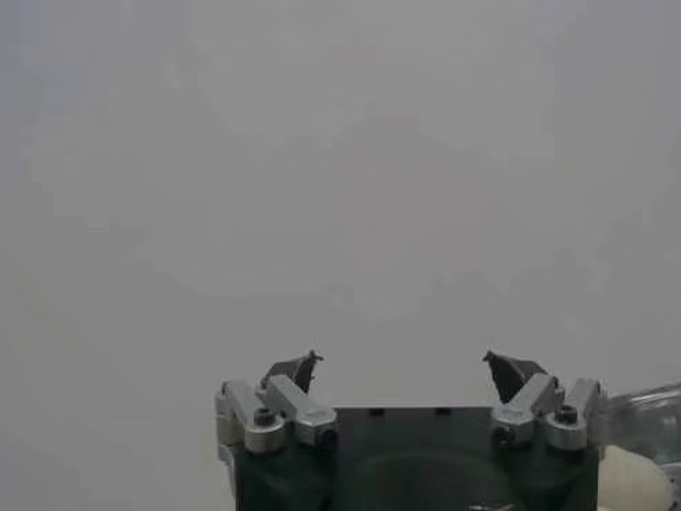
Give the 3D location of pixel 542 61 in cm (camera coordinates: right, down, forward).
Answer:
(27.1, -25.9, 58.8)

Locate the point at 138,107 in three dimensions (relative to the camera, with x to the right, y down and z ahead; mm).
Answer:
(-266, -195, 626)

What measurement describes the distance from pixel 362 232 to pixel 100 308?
0.367 metres

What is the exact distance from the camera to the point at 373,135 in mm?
619

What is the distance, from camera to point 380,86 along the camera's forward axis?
61.6 centimetres

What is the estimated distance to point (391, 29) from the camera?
609 mm

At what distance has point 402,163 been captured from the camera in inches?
24.23

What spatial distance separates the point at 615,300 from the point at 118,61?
2.406 feet

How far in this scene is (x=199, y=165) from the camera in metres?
0.631

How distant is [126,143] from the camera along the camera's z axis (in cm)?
63.0

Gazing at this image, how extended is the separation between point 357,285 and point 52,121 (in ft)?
1.492

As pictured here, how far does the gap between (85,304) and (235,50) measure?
1.296ft

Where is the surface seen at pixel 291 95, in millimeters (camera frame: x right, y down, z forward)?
(-64, -217, 626)

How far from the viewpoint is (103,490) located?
630mm

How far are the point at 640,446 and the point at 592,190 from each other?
320 mm

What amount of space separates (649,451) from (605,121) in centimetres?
40.6

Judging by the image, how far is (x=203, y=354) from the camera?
0.631 m

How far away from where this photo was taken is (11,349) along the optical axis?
640 millimetres
